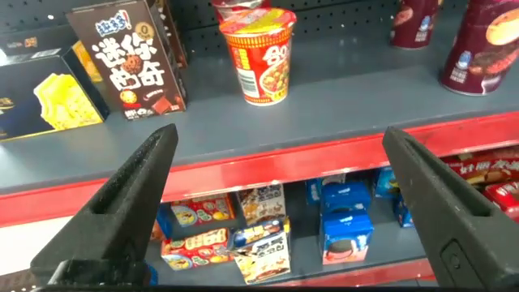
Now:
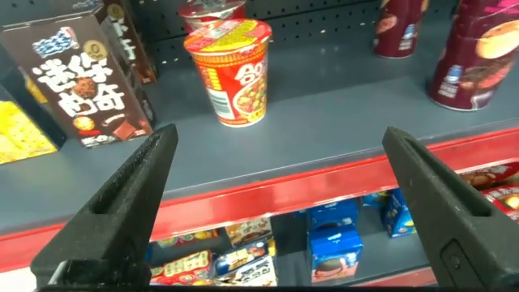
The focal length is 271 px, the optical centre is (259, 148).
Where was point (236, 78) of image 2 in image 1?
[263, 58]
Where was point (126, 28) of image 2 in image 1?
[164, 17]
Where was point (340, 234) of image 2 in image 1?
[351, 217]
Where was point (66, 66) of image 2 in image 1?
[119, 44]
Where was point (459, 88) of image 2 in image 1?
[469, 73]
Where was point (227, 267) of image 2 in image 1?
[244, 240]
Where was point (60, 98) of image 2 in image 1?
[111, 73]
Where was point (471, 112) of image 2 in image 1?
[480, 97]
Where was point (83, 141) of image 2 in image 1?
[126, 113]
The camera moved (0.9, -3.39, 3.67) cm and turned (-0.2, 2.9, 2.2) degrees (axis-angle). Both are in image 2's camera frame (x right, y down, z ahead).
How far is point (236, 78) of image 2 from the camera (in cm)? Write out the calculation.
Same point in image 1: (263, 58)
Lens distortion: small
Without the rotation = (263, 58) rotated by (0.2, -2.9, -2.2) degrees = (246, 57)
Parallax in y = 57 − 78 = -21 px
Pixels from centre = 57 − 148 = -91 px
Depth = (focal length × move down − pixels from centre × move ahead) ÷ parallax = (271 × (-3.39) − (-91) × 3.67) ÷ (-21) = (-918.69 − (-333.97)) ÷ (-21) = -584.72 ÷ (-21) = 27.8 cm
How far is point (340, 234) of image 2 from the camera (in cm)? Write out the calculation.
Same point in image 1: (351, 217)
Lens distortion: small
Without the rotation = (351, 217) rotated by (0.2, -2.9, -2.2) degrees = (338, 212)
Parallax in y = 212 − 234 = -22 px
Pixels from centre = 212 − 148 = 64 px
Depth = (focal length × move down − pixels from centre × move ahead) ÷ parallax = (271 × (-3.39) − 64 × 3.67) ÷ (-22) = (-918.69 − 234.88) ÷ (-22) = -1153.57 ÷ (-22) = 52.4 cm
